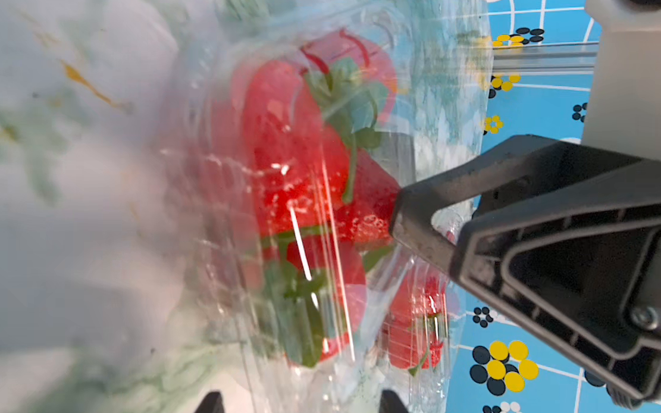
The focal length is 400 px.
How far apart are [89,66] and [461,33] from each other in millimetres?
423

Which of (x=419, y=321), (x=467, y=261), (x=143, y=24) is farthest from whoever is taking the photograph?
(x=419, y=321)

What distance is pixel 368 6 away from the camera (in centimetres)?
20.3

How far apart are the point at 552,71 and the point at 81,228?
0.842 metres

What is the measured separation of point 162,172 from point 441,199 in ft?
0.286

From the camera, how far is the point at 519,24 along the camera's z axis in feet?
2.227

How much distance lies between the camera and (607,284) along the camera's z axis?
0.438ft

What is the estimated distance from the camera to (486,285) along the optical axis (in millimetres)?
118

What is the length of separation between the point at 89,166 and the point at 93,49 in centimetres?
2.3

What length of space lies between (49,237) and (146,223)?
0.024m

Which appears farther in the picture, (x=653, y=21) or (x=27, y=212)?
(x=653, y=21)

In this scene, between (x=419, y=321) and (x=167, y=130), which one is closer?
(x=167, y=130)

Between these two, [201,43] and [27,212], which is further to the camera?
[201,43]

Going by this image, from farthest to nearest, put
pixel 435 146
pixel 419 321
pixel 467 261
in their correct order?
1. pixel 435 146
2. pixel 419 321
3. pixel 467 261

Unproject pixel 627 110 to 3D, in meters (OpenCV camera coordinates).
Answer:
(0.104, -0.032, 0.151)

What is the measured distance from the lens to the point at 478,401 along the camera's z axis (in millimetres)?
736

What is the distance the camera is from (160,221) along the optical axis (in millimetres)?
102

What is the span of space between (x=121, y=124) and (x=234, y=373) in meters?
0.092

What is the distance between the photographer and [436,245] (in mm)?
131

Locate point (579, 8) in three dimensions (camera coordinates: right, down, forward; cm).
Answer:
(36.5, -27.6, 61.9)

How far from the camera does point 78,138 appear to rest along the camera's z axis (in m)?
0.078

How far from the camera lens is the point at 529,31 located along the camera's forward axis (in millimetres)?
691

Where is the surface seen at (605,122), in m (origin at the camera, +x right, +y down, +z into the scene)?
(0.101, -0.030, 0.158)
